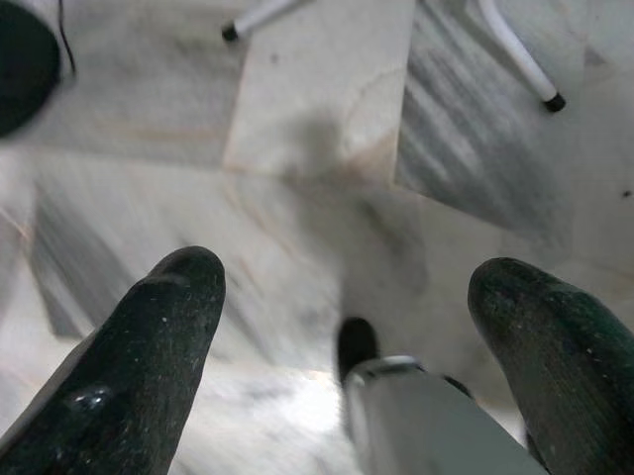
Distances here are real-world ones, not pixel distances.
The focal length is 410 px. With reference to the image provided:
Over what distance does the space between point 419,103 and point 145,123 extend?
47.5cm

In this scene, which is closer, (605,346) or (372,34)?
(605,346)

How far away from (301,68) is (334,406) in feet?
1.857

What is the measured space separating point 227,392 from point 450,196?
0.478 m

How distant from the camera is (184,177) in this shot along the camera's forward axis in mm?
678

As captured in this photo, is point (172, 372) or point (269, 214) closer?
point (172, 372)

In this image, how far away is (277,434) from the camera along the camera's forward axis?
617 mm

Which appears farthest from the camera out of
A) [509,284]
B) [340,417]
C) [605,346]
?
[340,417]

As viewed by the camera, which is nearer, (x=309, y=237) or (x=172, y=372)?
(x=172, y=372)

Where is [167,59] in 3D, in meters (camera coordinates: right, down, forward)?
(-0.270, -0.312, 0.712)

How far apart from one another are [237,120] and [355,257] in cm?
30.9

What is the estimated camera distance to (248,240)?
0.661m

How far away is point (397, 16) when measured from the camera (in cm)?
72.9

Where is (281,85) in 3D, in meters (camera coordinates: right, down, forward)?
(-0.068, -0.263, 0.705)

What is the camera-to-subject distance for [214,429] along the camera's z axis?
2.029ft

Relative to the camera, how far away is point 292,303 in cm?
64.5

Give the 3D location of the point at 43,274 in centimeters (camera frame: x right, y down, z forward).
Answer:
(-45.3, 6.3, 65.7)

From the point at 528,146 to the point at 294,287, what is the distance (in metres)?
0.466

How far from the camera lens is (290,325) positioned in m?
0.641

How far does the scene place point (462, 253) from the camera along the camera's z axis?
66.2cm

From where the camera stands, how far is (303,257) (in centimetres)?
65.6

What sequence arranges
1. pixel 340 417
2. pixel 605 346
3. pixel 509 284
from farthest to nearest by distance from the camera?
pixel 340 417, pixel 509 284, pixel 605 346

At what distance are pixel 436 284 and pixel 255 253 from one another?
29.6cm
